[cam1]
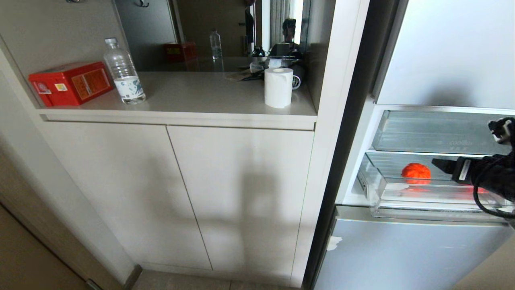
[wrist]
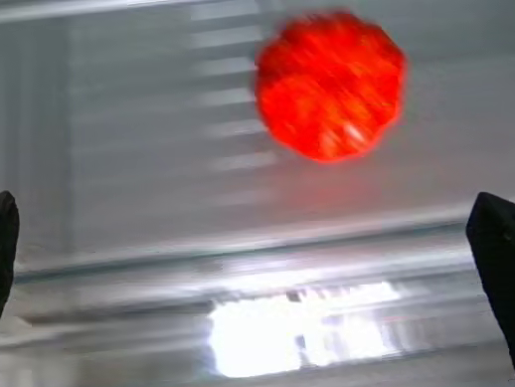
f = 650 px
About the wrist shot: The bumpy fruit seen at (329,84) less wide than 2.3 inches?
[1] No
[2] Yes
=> 1
